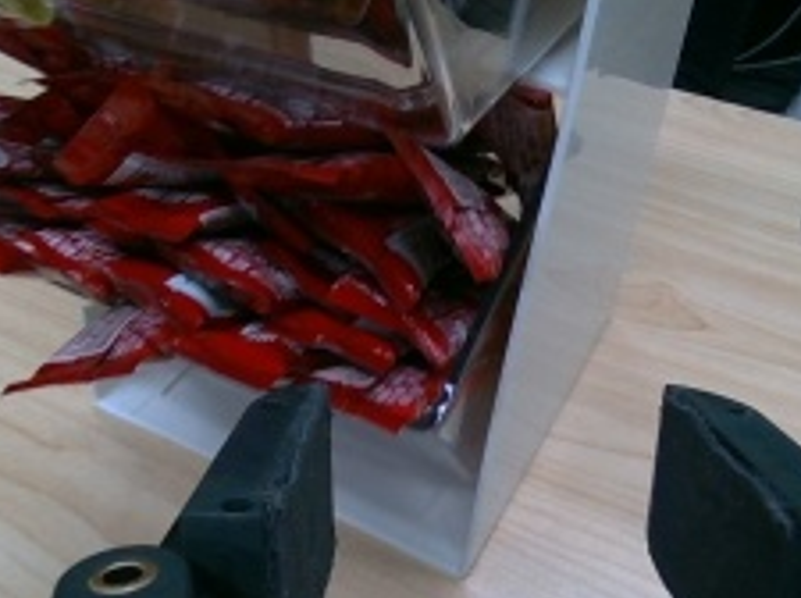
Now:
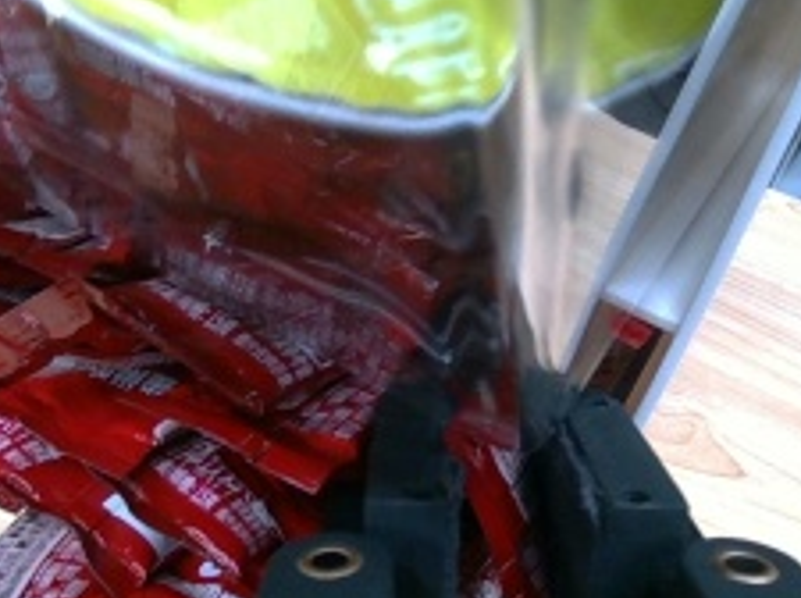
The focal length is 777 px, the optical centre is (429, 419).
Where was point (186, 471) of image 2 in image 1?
[225, 249]
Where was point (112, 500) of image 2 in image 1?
[172, 279]
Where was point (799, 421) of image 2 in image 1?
[755, 282]
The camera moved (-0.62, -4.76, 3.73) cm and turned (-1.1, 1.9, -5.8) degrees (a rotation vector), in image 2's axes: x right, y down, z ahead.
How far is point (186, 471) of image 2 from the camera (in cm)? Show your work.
In image 1: (225, 249)
Lens distortion: small
Without the rotation = (225, 249) rotated by (1.1, -1.9, 5.8) degrees = (216, 210)
Parallax in y = 210 - 471 = -261 px
Pixels from centre = 210 - 419 = -209 px
Depth = (focal length · move down - pixels from centre · move ahead) / parallax = (777 · (-4.76) - (-209) · 3.73) / (-261) = (-3698.52 - (-779.57)) / (-261) = -2918.95 / (-261) = 11.2 cm
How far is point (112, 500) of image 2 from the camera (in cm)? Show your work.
In image 1: (172, 279)
Lens distortion: small
Without the rotation = (172, 279) rotated by (1.1, -1.9, 5.8) degrees = (159, 235)
Parallax in y = 235 - 500 = -265 px
Pixels from centre = 235 - 419 = -184 px
Depth = (focal length · move down - pixels from centre · move ahead) / parallax = (777 · (-4.76) - (-184) · 3.73) / (-265) = (-3698.52 - (-686.32)) / (-265) = -3012.2 / (-265) = 11.4 cm
